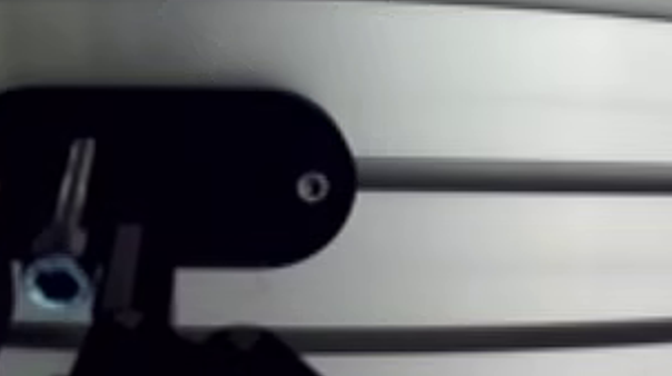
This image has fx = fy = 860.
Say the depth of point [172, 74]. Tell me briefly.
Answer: Looks like 209 mm.
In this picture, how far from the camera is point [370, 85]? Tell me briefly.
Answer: Roughly 217 mm.
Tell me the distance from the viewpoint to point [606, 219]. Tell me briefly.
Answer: Around 239 mm.
